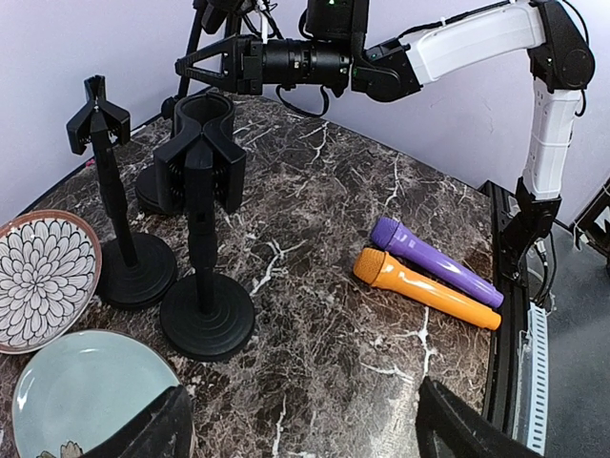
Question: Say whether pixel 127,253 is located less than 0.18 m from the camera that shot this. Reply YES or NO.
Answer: NO

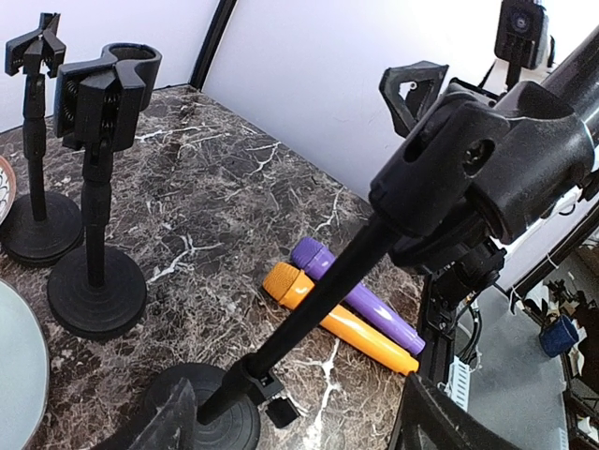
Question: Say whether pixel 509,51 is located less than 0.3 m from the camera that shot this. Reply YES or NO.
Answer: YES

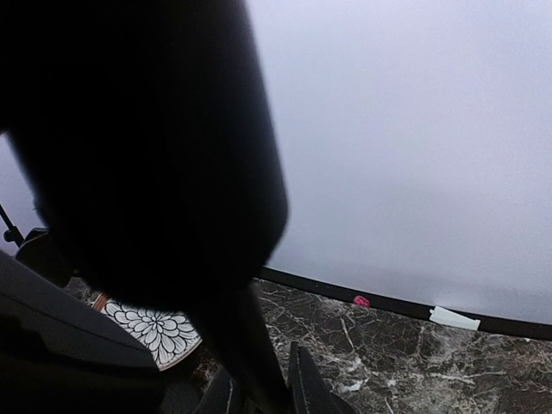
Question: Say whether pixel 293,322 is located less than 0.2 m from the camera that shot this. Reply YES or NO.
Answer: NO

